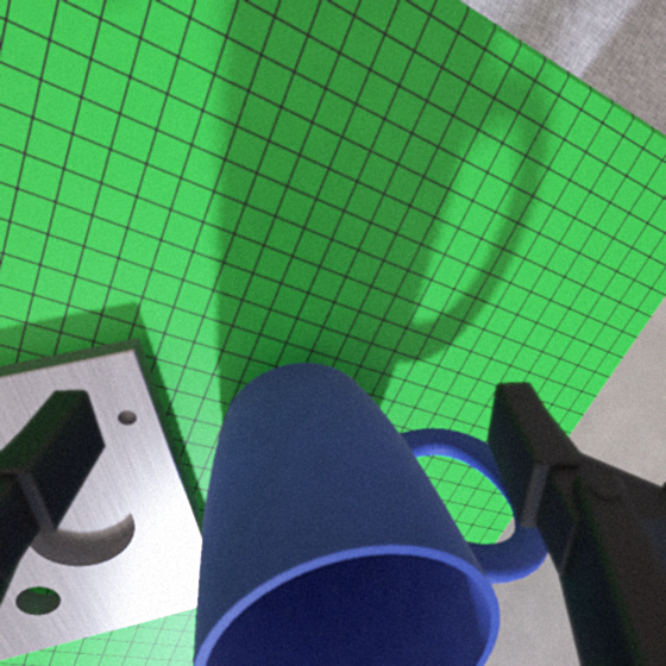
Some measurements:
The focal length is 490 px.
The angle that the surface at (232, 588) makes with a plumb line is 0°.
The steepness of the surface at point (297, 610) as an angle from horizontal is 88°.
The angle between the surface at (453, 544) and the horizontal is 89°.
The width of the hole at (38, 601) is 0.016 meters.
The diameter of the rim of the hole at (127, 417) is 0.006 meters.
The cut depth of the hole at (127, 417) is 0.003 meters.
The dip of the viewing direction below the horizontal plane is 63°.
